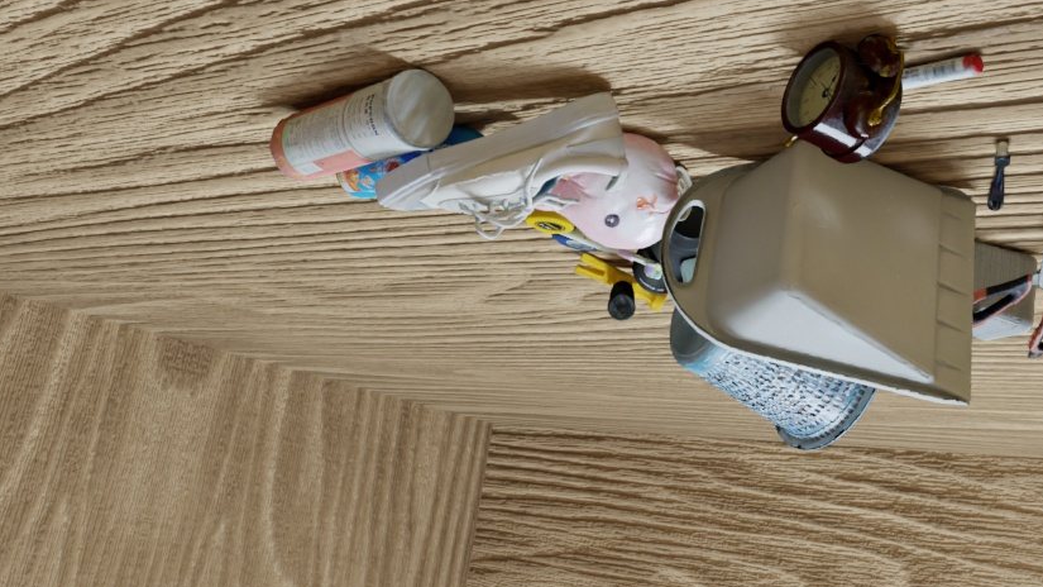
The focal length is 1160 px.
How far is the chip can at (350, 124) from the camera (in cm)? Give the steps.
Edges: (270, 146), (452, 99)
Actual size across the line of sight ≈ 17.5 cm
Apparent size = sqrt((452 - 270)^2 + (146 - 99)^2) = 188 px
Depth = focal length * actual size / apparent size = 1160 * 17.5 / 188 = 108.0 cm
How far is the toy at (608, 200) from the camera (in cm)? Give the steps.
Edges: (555, 181), (660, 239)
Actual size across the line of sight ≈ 11.4 cm
Apparent size = sqrt((660 - 555)^2 + (239 - 181)^2) = 120 px
Depth = focal length * actual size / apparent size = 1160 * 11.4 / 120 = 110.2 cm
